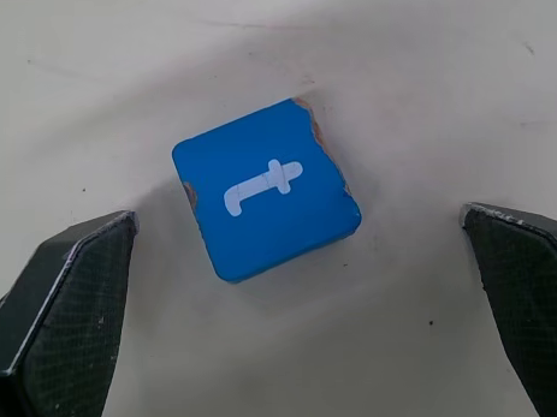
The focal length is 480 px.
How far from the spot at (67, 78) is the spot at (351, 362)? (Unit: cm) Roughly is fine. 9 centimetres
how far between the spot at (507, 112) and the spot at (463, 184)
(Unit: cm) Roughly is fine. 2 centimetres
Find which of the spot at (351, 362) and the spot at (49, 89) lies farther from the camera. the spot at (49, 89)
Based on this photo, what's the distance between the spot at (331, 339) and the spot at (49, 89)? (Unit: cm) Roughly is fine. 9 centimetres
